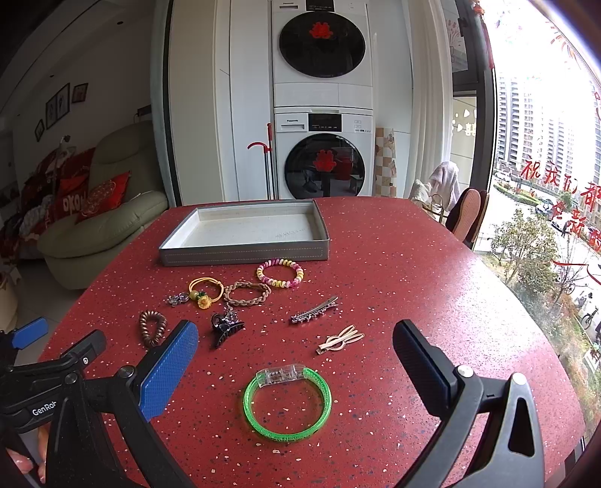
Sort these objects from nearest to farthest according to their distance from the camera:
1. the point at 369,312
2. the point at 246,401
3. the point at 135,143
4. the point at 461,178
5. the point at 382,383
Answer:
the point at 246,401 → the point at 382,383 → the point at 369,312 → the point at 461,178 → the point at 135,143

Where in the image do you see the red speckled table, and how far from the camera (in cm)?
(413, 285), 30.8 cm

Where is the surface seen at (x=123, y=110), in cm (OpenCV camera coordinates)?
(-168.3, -143.5, 145.7)

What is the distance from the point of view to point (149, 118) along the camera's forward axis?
154.4 cm

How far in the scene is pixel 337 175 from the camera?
1356 mm

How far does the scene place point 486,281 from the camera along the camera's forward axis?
296 millimetres

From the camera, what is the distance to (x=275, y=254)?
14.37 inches

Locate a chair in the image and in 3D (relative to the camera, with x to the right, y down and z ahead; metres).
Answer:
(466, 217), at (0.682, -0.152, 0.719)

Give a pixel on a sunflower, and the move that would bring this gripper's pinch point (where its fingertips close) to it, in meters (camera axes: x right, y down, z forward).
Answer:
(204, 303), offset (-0.118, 0.025, 0.154)

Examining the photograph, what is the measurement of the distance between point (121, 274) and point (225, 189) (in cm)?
92.1

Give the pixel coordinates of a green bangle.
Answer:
(287, 404)

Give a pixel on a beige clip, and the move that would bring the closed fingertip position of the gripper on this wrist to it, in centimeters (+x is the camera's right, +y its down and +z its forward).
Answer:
(340,339), offset (4.8, 5.3, 10.3)

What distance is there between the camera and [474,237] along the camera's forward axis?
79.2 centimetres

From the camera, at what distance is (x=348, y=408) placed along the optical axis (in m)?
0.17

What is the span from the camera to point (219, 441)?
0.458ft

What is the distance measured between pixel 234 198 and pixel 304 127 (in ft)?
2.00

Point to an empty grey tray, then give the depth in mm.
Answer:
(244, 253), 362 mm

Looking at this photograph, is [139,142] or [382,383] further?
[139,142]

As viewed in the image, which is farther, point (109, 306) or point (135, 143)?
point (135, 143)

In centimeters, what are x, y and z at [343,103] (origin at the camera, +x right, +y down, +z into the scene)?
(28.9, -89.8, 111.5)

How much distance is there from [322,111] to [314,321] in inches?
50.67

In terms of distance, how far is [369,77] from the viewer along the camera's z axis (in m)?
1.01

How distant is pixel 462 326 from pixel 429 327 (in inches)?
2.02
